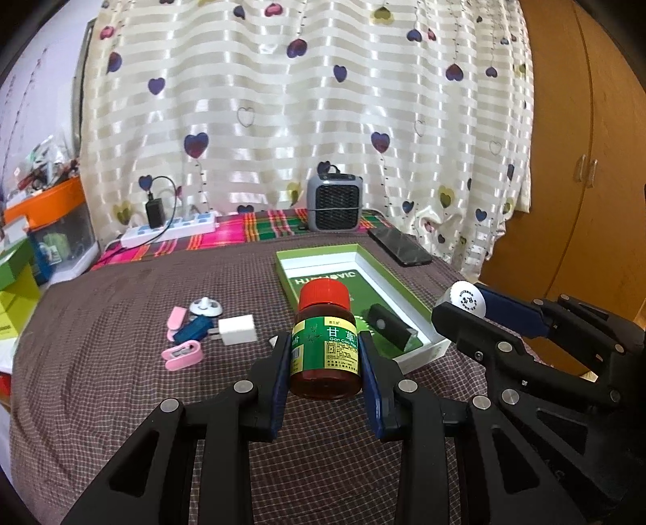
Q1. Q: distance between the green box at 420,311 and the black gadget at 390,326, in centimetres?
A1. 5.1cm.

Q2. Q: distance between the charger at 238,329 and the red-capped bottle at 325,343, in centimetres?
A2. 18.8cm.

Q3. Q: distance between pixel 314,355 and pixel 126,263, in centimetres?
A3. 50.8cm.

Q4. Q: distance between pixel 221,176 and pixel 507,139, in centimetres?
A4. 89.2cm.

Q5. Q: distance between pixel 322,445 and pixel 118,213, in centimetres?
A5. 71.3cm.

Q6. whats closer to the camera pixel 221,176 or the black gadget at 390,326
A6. The black gadget at 390,326.

